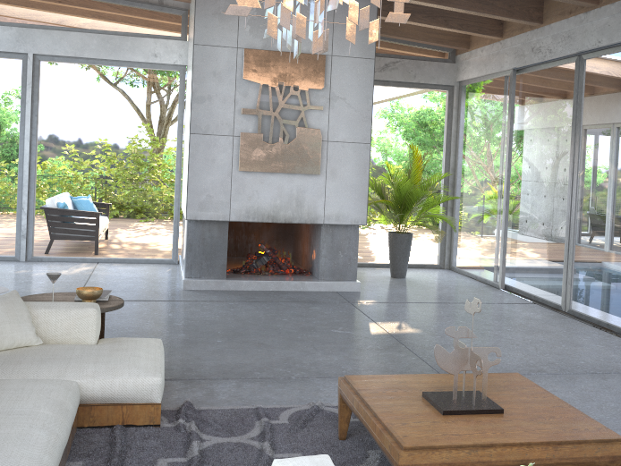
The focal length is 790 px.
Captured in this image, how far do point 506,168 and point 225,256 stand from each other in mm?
3605

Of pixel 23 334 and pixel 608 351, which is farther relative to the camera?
pixel 608 351

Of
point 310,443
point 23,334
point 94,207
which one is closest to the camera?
point 310,443

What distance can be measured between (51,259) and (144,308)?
343 cm

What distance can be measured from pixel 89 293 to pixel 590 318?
497 cm

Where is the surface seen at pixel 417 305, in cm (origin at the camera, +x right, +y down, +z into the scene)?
(114, 77, 844)

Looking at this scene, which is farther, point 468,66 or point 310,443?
point 468,66

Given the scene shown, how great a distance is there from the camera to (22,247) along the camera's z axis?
10.5m

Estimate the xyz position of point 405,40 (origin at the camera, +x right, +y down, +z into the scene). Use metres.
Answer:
(1.36, -2.75, 11.16)

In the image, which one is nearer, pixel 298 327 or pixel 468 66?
pixel 298 327

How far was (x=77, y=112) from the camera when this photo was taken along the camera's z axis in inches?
413

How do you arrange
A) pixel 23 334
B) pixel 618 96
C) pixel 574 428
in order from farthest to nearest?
pixel 618 96, pixel 23 334, pixel 574 428

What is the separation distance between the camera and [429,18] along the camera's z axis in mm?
9515

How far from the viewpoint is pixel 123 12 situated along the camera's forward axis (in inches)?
412

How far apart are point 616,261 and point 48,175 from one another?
23.3ft

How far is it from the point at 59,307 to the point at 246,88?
4.37 m

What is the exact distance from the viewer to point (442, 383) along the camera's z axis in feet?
13.6

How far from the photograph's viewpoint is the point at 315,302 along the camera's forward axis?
27.4ft

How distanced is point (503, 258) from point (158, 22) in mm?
5469

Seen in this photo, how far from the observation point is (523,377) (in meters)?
4.31

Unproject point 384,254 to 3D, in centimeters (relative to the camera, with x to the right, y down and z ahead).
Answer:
(107, 31, 1145)

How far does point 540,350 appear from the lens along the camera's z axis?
21.5 ft

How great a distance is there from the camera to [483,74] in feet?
33.9
